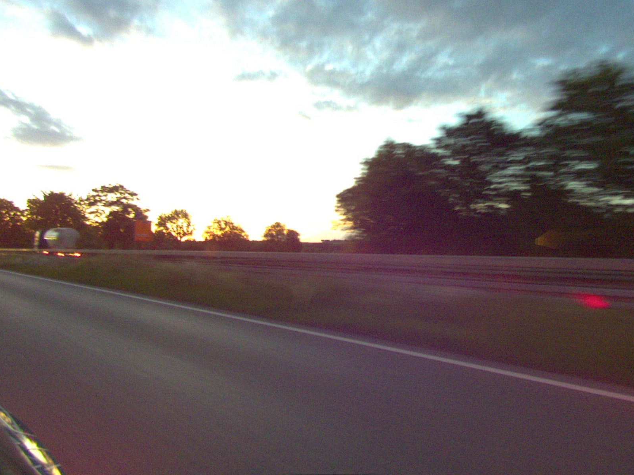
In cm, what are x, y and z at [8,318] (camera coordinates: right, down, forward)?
(-621, 159, 825)

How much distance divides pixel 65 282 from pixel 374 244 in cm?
1611

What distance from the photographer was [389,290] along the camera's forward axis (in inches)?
332

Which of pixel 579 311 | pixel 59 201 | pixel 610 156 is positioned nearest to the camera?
pixel 579 311

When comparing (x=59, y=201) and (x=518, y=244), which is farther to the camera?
(x=59, y=201)

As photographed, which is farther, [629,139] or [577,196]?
[577,196]

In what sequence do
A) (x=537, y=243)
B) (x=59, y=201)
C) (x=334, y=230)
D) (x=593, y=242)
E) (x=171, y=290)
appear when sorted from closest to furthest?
1. (x=171, y=290)
2. (x=593, y=242)
3. (x=537, y=243)
4. (x=334, y=230)
5. (x=59, y=201)

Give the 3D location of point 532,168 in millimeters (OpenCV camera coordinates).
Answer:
(10656, -3321, 19020)

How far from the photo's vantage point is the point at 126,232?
51.1 m

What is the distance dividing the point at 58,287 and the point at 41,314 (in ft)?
21.6

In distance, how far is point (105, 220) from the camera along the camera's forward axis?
191ft

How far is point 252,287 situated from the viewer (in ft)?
32.9

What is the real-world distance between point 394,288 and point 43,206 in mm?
77658

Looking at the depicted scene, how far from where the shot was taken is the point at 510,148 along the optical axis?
18.9m

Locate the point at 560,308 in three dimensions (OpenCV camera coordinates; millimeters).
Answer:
(4138, 1162, 6522)

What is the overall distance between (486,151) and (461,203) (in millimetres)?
4762

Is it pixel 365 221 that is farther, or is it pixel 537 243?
pixel 365 221

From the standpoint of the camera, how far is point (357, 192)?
2921 centimetres

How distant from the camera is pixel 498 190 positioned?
20.4m

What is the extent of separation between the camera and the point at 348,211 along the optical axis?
30.8m

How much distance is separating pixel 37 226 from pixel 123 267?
6231 cm

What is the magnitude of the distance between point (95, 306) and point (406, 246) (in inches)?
675

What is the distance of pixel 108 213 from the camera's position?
56.7 meters
